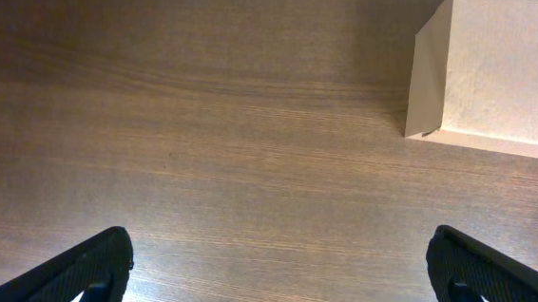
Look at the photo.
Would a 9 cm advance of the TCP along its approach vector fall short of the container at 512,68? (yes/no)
Yes
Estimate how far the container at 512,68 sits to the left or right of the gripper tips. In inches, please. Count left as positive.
-8.0
